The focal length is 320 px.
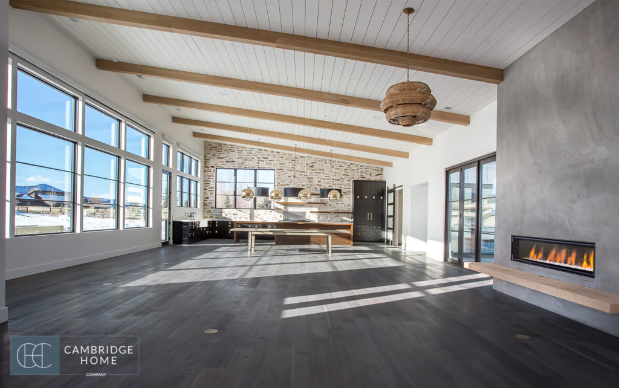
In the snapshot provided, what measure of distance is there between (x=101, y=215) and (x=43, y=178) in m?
1.64

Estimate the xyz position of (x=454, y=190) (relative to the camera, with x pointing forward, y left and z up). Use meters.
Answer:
(6.82, -3.07, 0.08)

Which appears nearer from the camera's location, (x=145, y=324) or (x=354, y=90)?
(x=145, y=324)

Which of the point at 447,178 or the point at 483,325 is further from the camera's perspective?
the point at 447,178

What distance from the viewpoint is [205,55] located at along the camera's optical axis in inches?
205

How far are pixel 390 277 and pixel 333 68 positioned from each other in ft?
11.2

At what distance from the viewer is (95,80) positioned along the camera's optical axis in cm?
621

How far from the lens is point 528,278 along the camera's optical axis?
3.44m

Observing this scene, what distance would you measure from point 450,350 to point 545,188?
7.63ft

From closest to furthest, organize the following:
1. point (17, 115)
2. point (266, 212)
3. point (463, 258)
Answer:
point (17, 115) < point (463, 258) < point (266, 212)

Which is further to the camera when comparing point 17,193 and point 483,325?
point 17,193

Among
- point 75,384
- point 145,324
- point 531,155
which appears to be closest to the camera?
point 75,384

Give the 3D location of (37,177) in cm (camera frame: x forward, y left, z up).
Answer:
(491, 415, 24)

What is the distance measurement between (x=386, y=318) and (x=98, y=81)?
6.76 meters

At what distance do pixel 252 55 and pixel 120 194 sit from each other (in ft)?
14.9

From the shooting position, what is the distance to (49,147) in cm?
512

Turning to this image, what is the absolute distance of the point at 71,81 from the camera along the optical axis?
217 inches

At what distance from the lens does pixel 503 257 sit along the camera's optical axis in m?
4.31

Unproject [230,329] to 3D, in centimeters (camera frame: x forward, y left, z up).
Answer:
(273, 68, -115)

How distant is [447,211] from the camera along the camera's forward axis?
7.04 metres

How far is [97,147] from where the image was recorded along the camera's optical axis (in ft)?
20.7

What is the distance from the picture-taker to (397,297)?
391cm

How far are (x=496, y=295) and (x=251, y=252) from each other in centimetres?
533
